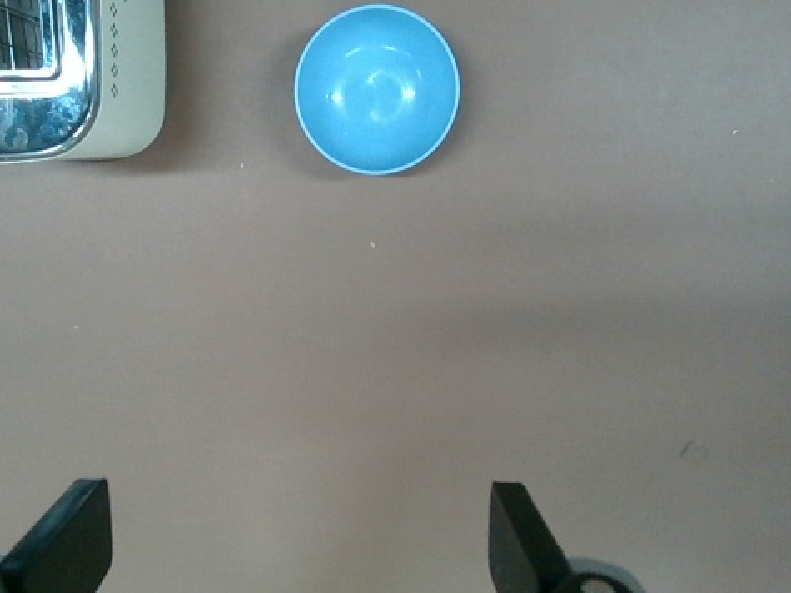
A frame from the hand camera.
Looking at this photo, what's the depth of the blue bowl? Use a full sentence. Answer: The distance between the camera and the blue bowl comes out to 56.4 centimetres.
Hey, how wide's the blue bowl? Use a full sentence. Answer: The true width of the blue bowl is 13.7 centimetres.
